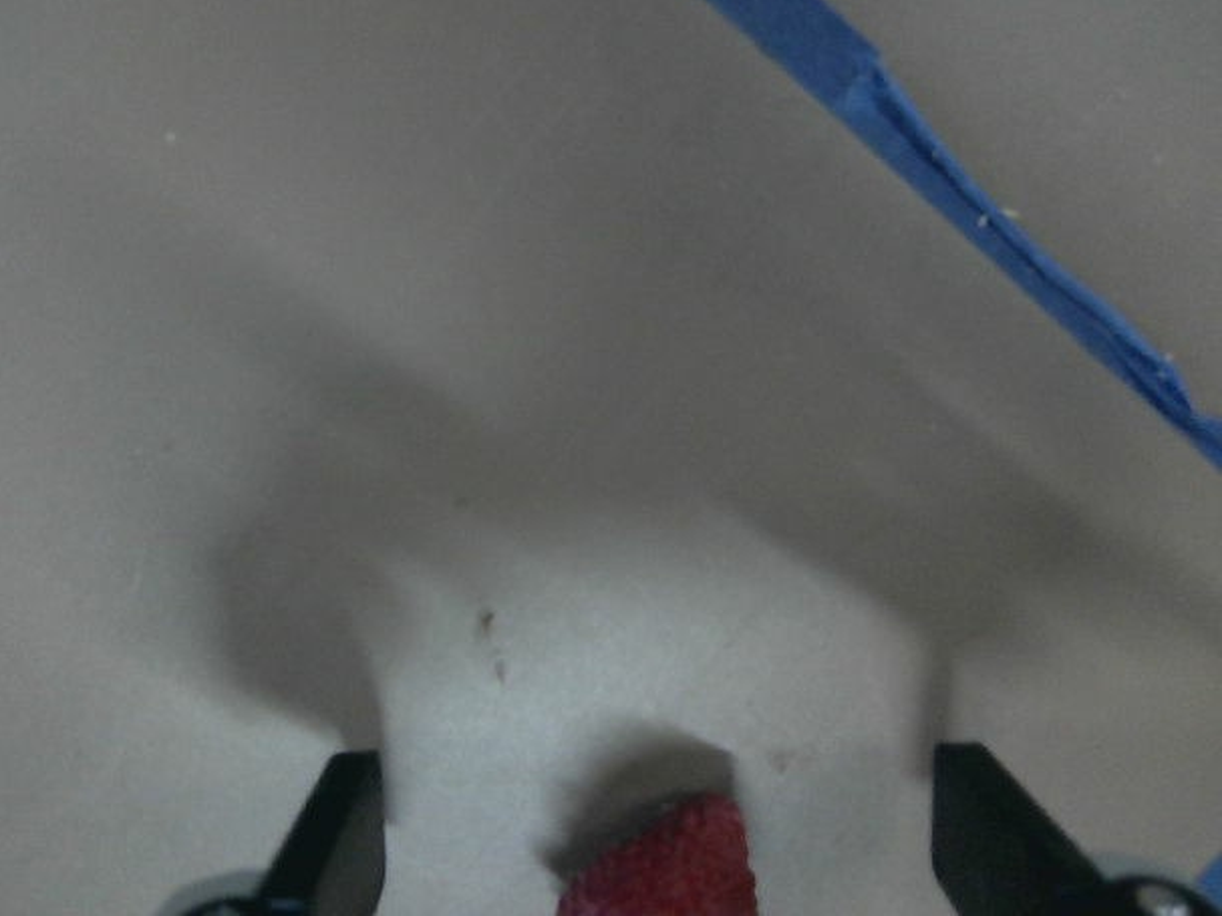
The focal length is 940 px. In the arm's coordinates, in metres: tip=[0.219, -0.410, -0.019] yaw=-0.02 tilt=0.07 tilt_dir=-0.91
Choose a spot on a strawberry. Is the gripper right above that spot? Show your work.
Strawberry: pixel (683, 866)
Spot straight below the gripper: (652, 772)
Gap right in the picture ~ 0.002 m
Gap up in the picture ~ 0.000 m
Picture right, in the arm's axes = (cos(yaw), sin(yaw)) = (cos(-0.02), sin(-0.02)) = (1.000, -0.020)
Picture up, in the arm's axes = (-sin(yaw), cos(yaw)) = (0.020, 1.000)
Move = gap right * picture right + gap up * picture up = 0.002 * (1.000, -0.020) + 0.000 * (0.020, 1.000) = (0.002, 0.000) m
Target = tip + move = (0.219, -0.410) + (0.002, 0.000) = (0.221, -0.410) m
Length of the move = sqrt(0.002**2 + 0.000**2) = 0.002 m
Lined up (within 0.02 m)? 0.002 < 0.02, so yes
